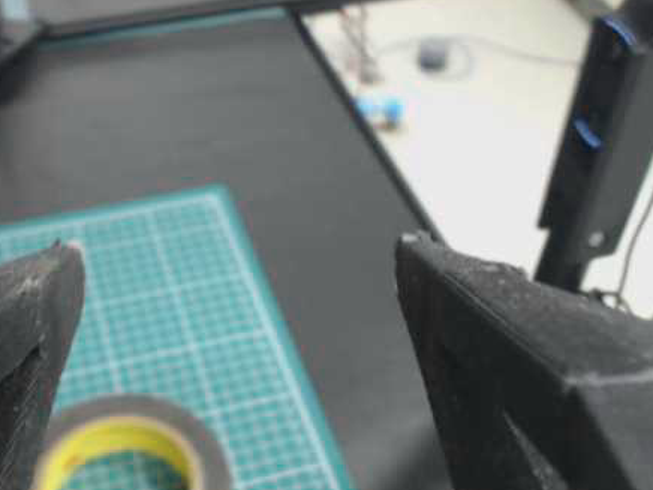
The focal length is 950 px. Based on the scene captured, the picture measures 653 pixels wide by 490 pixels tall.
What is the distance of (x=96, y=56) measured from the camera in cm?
77.8

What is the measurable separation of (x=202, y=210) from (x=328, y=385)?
0.550 ft

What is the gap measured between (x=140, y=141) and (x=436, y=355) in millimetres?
591

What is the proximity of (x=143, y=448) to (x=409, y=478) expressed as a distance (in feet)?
0.48

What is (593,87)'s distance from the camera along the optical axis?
439mm

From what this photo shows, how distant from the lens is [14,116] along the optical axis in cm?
71.8

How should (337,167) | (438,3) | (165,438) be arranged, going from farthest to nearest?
(438,3)
(337,167)
(165,438)

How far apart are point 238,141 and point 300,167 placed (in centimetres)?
5.4

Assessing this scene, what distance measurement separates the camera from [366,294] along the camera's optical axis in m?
0.62

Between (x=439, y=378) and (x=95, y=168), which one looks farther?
(x=95, y=168)

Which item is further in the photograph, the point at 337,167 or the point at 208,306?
the point at 337,167

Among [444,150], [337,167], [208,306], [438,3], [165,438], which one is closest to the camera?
[165,438]

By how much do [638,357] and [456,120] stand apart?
1867 millimetres

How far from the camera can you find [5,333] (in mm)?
121

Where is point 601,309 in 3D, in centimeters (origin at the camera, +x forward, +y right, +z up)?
(12.1, 3.4, -0.8)

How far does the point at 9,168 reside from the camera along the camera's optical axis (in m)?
0.68

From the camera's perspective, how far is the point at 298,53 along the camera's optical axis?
0.80m

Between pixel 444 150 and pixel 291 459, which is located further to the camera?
pixel 444 150

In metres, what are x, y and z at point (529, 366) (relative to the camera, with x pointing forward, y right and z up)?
(0.108, 0.022, -0.013)

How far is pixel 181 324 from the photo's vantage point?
591 millimetres

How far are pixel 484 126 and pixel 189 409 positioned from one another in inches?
58.15

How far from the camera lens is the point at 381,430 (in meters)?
0.55

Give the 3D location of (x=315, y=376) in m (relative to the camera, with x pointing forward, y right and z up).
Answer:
(0.571, -0.007, -0.078)
